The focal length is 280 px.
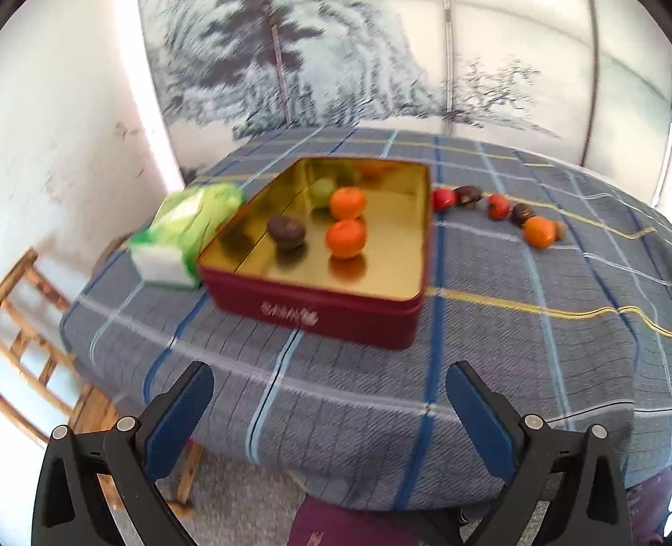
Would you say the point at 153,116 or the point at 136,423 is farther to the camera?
the point at 153,116

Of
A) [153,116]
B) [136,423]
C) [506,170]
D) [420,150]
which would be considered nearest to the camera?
[136,423]

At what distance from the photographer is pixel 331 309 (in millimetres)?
177

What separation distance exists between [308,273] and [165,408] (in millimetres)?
194

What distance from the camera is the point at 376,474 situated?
13.2cm

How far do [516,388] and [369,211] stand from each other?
0.815 ft

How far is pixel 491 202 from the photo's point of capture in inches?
11.65

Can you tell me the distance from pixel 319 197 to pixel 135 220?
0.897 m

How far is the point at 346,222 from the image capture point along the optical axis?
9.97 inches

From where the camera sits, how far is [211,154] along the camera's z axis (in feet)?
2.846

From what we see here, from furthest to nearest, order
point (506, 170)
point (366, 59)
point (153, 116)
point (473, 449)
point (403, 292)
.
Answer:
point (153, 116) → point (366, 59) → point (506, 170) → point (403, 292) → point (473, 449)

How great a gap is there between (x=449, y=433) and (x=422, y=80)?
83.1 centimetres

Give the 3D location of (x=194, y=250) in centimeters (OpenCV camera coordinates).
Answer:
(-13.0, -2.2, 23.2)

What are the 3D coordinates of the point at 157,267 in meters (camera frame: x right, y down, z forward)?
(-0.182, -0.007, 0.243)

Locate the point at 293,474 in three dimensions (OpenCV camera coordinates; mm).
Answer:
(-28, 136, 151)

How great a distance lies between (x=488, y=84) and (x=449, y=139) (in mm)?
280

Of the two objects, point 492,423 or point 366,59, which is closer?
point 492,423

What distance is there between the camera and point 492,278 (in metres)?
0.230

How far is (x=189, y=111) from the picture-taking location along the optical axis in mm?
747

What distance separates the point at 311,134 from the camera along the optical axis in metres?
0.649

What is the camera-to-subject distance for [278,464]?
142 millimetres

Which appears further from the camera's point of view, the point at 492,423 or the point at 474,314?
the point at 474,314

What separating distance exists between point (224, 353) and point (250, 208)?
14.8cm
